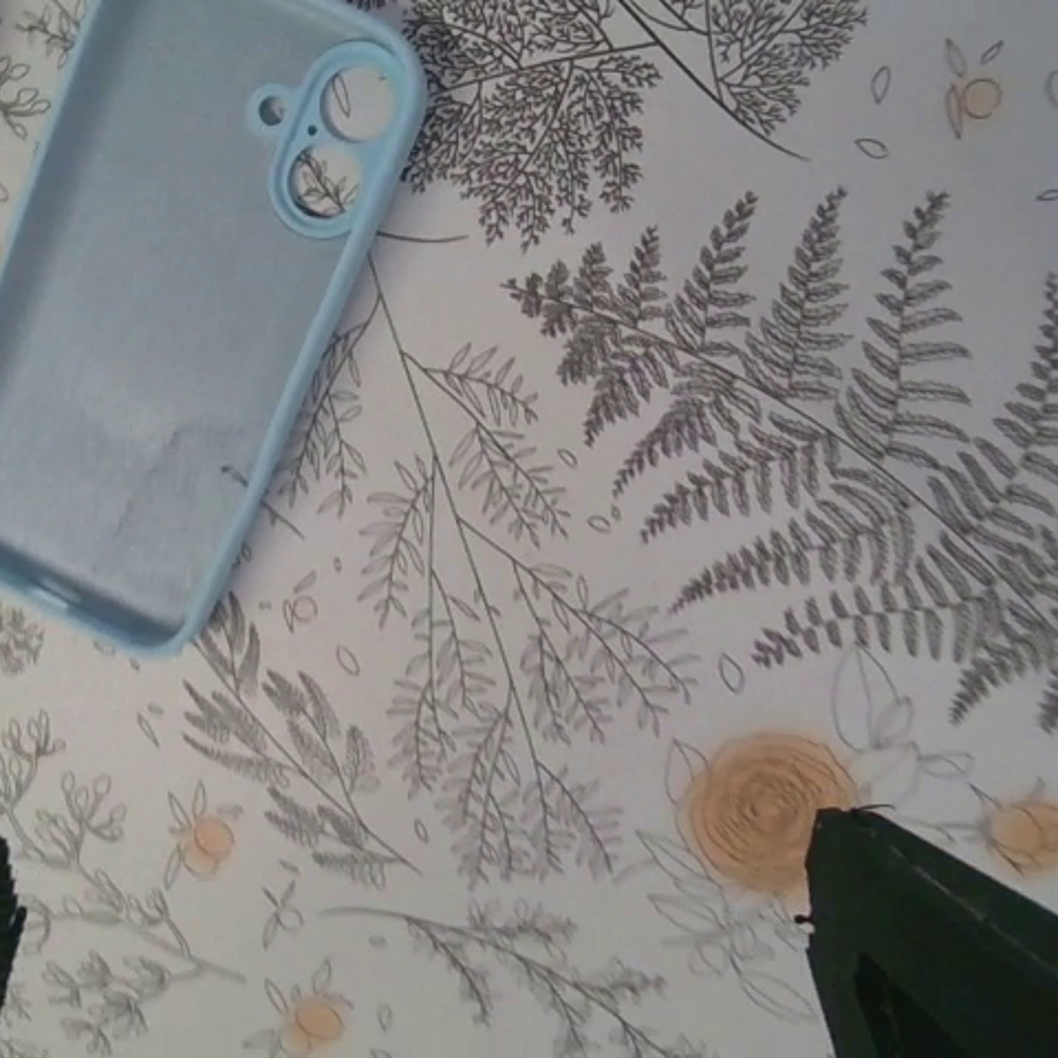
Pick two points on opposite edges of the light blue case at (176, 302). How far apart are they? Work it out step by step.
Actual size ~ 7.7 cm
Endpoints: (12, 237), (317, 359)
Apparent size = sqrt((317 - 12)**2 + (359 - 237)**2) = 328 px
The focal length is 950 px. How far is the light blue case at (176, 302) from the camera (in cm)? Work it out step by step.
Depth = focal length * actual size / apparent size = 950 * 7.7 / 328 = 22.3 cm
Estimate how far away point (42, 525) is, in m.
0.237
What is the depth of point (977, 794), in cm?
21.4
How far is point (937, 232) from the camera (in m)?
0.194
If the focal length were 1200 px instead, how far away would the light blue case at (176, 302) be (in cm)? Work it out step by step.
Depth = focal length * actual size / apparent size = 1200 * 7.7 / 328 = 28.2 cm
